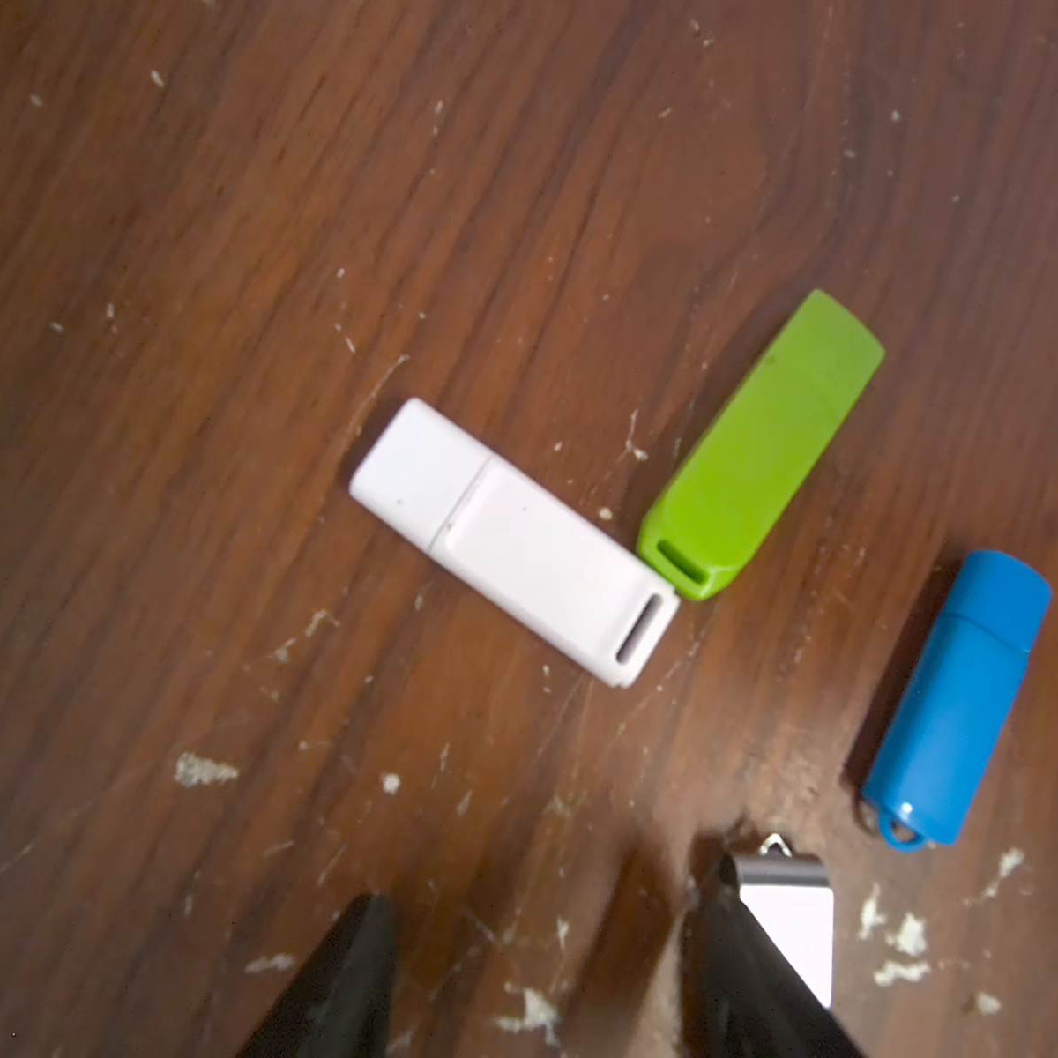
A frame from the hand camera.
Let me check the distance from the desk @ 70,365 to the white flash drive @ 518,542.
Around 79mm.
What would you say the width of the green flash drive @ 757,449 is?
Around 19mm.
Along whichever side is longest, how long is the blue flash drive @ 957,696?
Around 57mm.
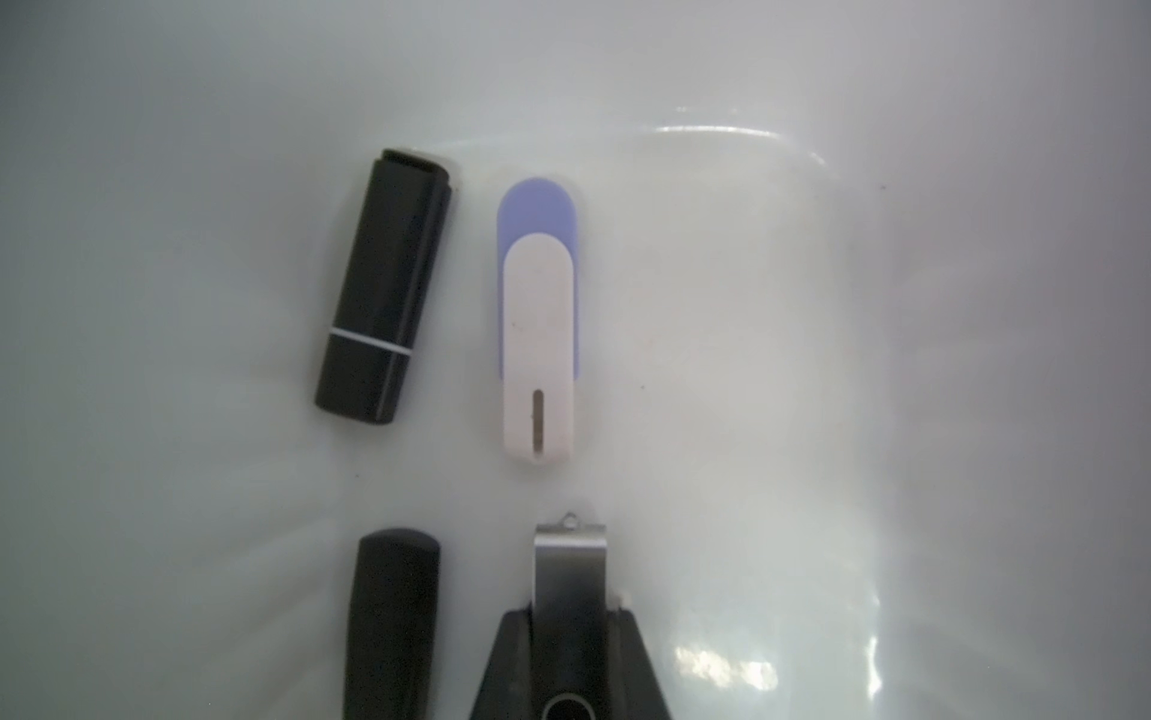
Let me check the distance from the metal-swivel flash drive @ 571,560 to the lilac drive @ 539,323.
Around 50mm.
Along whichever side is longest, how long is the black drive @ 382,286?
Around 57mm.
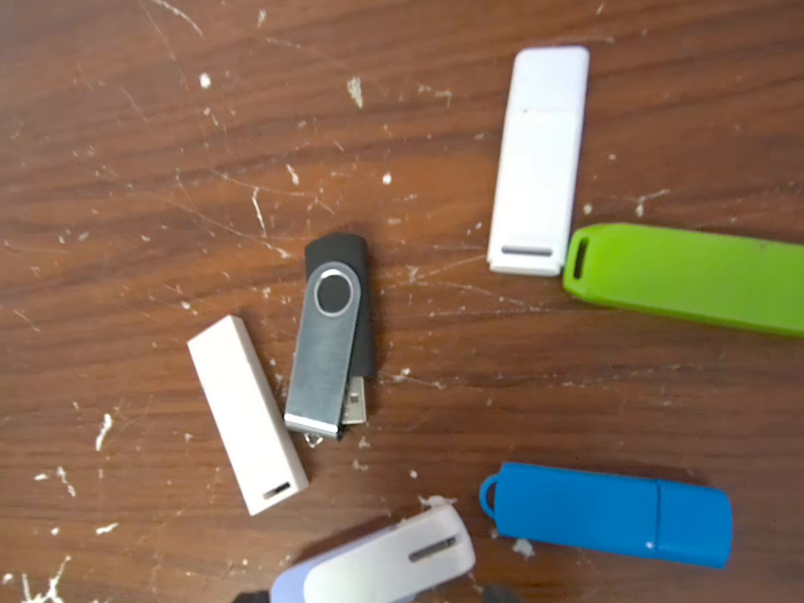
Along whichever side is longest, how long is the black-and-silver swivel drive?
Around 57mm.
